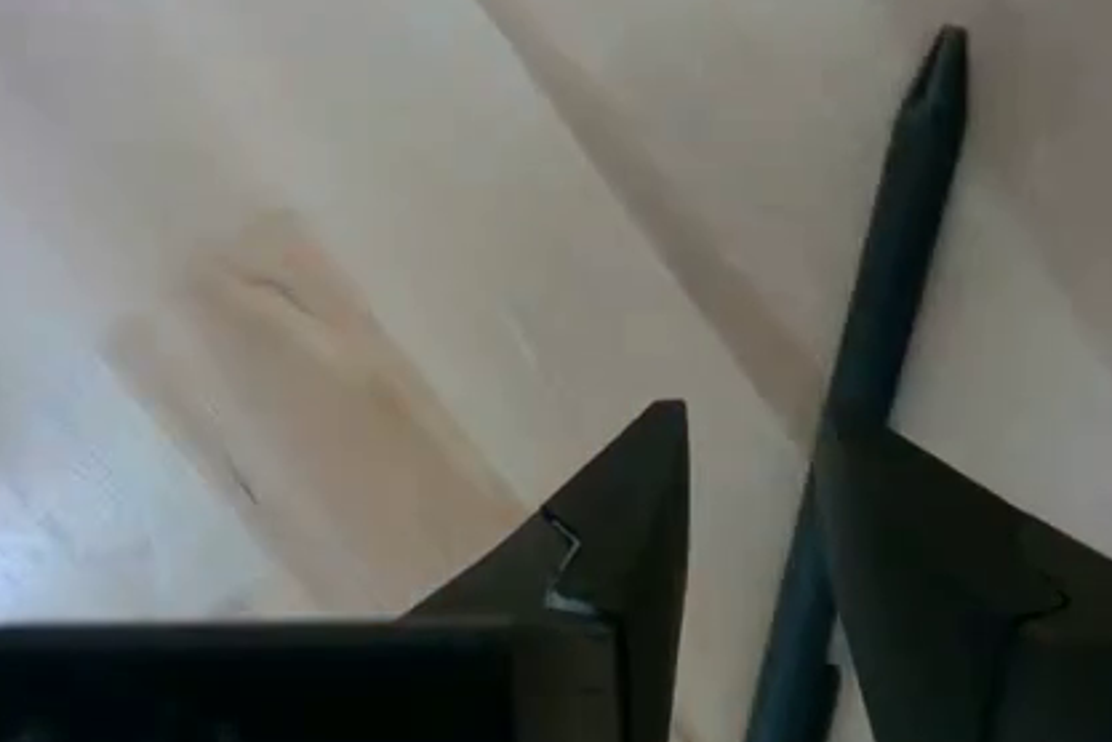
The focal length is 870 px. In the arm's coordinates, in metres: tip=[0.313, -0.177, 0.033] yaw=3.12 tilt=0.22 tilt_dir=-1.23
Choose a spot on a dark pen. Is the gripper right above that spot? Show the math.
Dark pen: pixel (884, 308)
Where the gripper would land: (752, 381)
Offset right in the image ≈ 0.020 m
Offset up in the image ≈ 0.012 m
Image right, in the arm's axes = (cos(yaw), sin(yaw)) = (cos(3.12), sin(3.12)) = (-1.000, 0.022)
Image up, in the arm's axes = (-sin(yaw), cos(yaw)) = (-0.022, -1.000)
Move = offset right · image right + offset up · image up = 0.020 · (-1.000, 0.022) + 0.012 · (-0.022, -1.000) = (-0.020, -0.012) m
Goal = tip + move = (0.313, -0.177) + (-0.020, -0.012) = (0.293, -0.189) m
Length of the move = √((-0.020)² + (-0.012)²) = 0.023 m
Lined up (within 0.02 m)? 0.023 ≥ 0.02, so no
